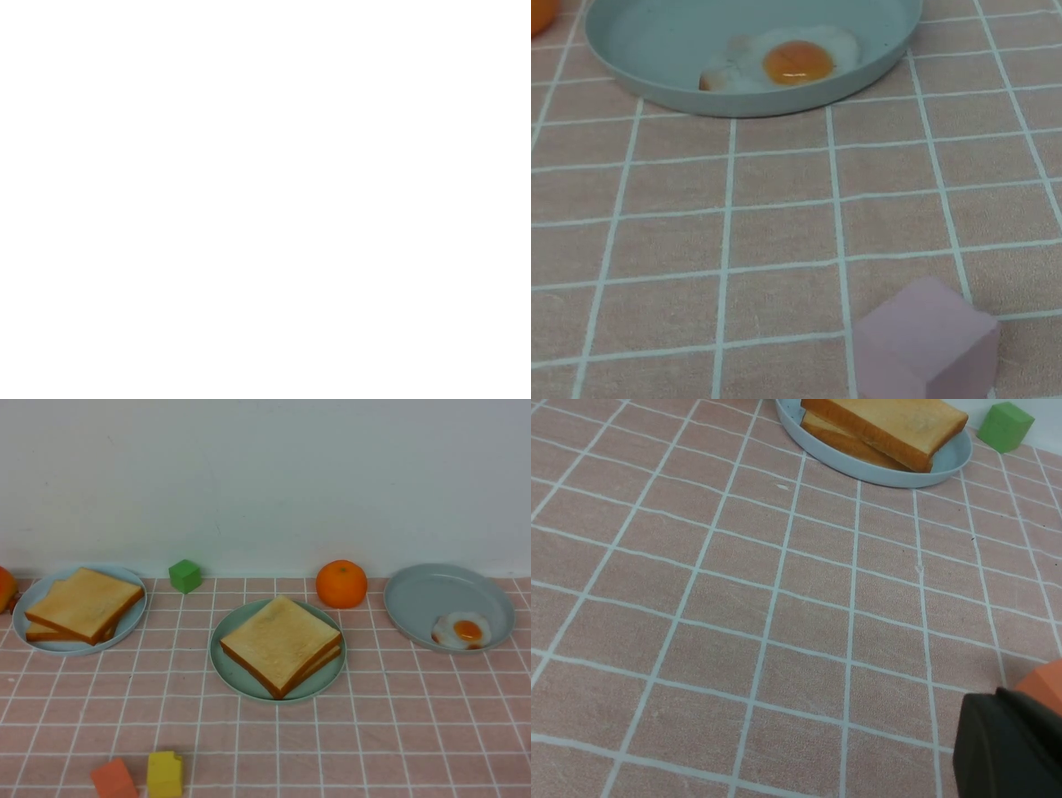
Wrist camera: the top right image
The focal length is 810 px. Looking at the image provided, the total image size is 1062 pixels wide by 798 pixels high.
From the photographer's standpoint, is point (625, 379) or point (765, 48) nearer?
point (625, 379)

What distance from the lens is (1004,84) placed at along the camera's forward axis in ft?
1.402

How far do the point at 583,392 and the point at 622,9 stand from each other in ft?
0.911

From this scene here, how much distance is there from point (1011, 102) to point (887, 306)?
19.1cm

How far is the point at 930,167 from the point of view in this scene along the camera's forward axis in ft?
1.239

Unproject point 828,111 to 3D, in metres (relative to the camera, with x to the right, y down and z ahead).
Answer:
(0.017, -0.045, 0.421)

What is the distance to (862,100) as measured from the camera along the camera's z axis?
0.426 meters

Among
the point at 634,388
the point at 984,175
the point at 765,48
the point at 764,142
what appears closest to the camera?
the point at 634,388

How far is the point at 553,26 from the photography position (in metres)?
0.515

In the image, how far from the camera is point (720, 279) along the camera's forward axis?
1.091 feet

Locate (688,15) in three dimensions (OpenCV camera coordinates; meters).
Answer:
(-0.063, -0.109, 0.510)

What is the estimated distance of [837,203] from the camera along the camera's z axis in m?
0.363

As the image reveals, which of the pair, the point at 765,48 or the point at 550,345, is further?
the point at 765,48

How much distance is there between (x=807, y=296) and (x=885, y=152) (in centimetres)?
10.0

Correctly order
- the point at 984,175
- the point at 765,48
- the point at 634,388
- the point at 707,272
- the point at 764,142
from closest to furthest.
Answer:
1. the point at 634,388
2. the point at 707,272
3. the point at 984,175
4. the point at 764,142
5. the point at 765,48

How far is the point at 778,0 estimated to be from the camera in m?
0.516

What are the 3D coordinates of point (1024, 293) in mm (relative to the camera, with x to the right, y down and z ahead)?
(89, 37, 308)

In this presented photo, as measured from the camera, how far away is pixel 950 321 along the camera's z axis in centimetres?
25.4

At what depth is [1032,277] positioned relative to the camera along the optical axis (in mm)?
315

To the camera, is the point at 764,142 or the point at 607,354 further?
the point at 764,142

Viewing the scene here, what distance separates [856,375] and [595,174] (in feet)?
0.572

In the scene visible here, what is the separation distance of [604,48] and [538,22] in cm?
5.0

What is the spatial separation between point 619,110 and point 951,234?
19.4 cm
